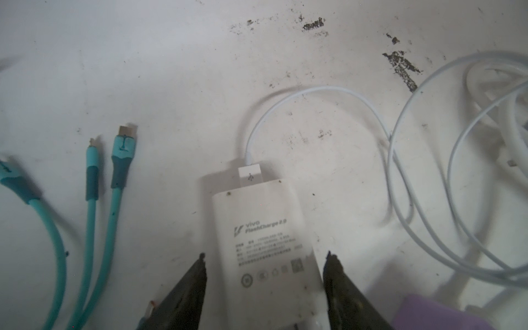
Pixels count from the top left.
**Taking horizontal pixel position as a number rising toward the right, does the purple strip near <434, 315> score lower than the charger near <265, 242>?**
no

**After an up-down flip of the picture, where would the purple strip near <434, 315> sit relative to the charger near <265, 242>: left or right?**
right

**After turning the picture upside down, would the charger near <265, 242> end up nearer the top edge than the purple strip near <434, 315>?**
no

